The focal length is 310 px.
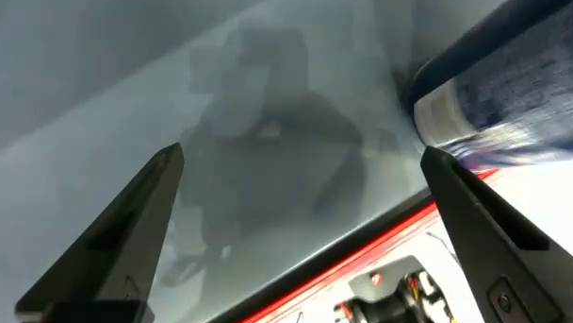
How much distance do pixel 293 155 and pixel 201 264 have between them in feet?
0.25

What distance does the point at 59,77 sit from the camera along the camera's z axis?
16.9 centimetres

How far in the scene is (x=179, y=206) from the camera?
161 millimetres

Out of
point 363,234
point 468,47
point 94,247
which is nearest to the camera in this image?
point 94,247

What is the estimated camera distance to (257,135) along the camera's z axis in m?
0.17

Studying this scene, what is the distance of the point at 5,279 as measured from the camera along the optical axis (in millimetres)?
157

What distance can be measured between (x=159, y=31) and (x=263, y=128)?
81 millimetres

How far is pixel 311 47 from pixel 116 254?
140 mm

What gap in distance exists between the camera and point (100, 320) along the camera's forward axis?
0.06 meters

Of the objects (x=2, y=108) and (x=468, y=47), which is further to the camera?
(x=2, y=108)

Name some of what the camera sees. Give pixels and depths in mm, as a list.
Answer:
- blue can [509, 98]: 103 mm

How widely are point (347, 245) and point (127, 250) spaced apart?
0.11 m

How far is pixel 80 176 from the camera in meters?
0.16

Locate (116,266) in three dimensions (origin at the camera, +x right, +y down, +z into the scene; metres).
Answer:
(-0.042, 0.026, 0.075)

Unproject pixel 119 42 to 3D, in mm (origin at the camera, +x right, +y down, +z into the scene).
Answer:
(-94, -67, 172)

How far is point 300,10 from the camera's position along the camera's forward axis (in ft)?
0.57

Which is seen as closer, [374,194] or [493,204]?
[493,204]

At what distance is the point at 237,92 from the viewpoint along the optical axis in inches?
6.61
